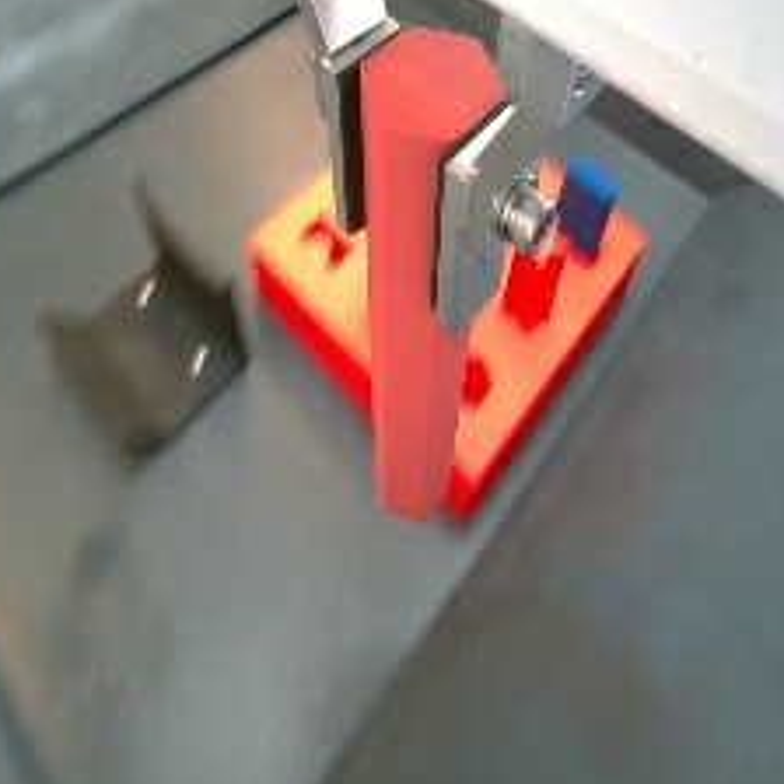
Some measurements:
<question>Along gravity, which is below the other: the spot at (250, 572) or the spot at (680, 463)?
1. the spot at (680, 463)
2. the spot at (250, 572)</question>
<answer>2. the spot at (250, 572)</answer>
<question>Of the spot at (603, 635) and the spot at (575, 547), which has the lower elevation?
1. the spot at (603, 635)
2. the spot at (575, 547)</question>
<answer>2. the spot at (575, 547)</answer>
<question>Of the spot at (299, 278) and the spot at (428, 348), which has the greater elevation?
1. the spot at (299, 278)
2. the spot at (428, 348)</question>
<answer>2. the spot at (428, 348)</answer>
